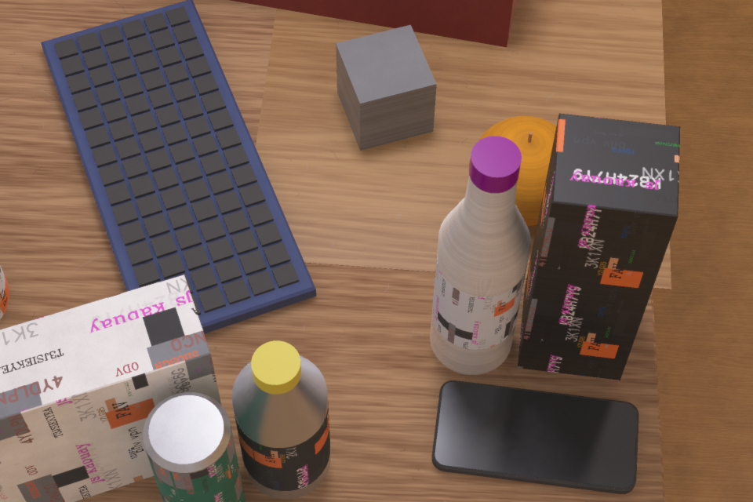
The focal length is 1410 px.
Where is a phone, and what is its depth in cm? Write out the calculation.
Pixel: (536, 437)
Edges: (435, 424), (637, 449)
Apparent size = √((637 − 435)² + (449 − 424)²) = 204 px
Physical size ≈ 14.1 cm
Distance from the camera = focal length × physical size / apparent size = 1410 × 14.1 / 204 = 97.5 cm
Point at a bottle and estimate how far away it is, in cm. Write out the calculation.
Pixel: (282, 421)
Edges: (236, 422), (328, 416)
Apparent size = √((328 − 236)² + (422 − 416)²) = 92 px
Physical size ≈ 5.9 cm
Distance from the camera = focal length × physical size / apparent size = 1410 × 5.9 / 92 = 90.4 cm
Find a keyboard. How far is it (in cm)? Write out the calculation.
Pixel: (176, 165)
Edges: (94, 198), (253, 143)
Apparent size = √((253 − 94)² + (198 − 143)²) = 168 px
Physical size ≈ 12.9 cm
Distance from the camera = focal length × physical size / apparent size = 1410 × 12.9 / 168 = 108.3 cm
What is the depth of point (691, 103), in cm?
225.3
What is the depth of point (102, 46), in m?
1.151
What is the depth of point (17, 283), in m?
1.051
